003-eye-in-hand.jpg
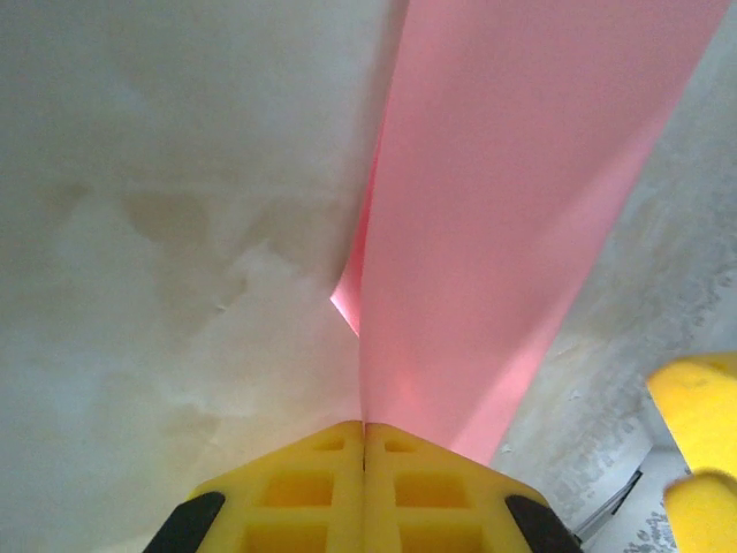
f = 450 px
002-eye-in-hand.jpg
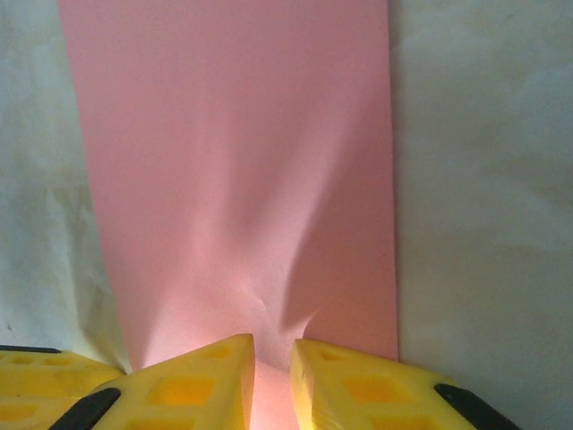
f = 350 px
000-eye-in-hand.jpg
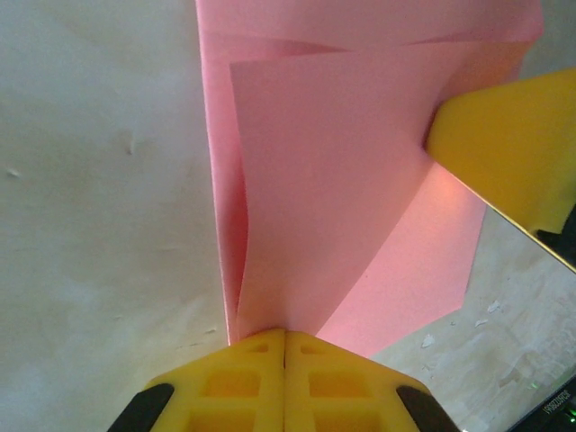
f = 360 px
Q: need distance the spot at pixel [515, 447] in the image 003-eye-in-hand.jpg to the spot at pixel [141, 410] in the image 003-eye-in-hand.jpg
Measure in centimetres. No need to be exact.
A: Somewhere around 17 centimeters.
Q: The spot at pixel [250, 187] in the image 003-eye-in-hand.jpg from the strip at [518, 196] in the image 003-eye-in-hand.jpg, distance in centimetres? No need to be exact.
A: approx 6 centimeters
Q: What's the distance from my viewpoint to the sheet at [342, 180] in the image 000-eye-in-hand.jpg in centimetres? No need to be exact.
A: Depth: 8 centimeters.
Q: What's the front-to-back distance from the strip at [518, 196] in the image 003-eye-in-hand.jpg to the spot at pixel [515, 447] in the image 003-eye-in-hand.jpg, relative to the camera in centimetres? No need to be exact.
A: Something like 9 centimeters.
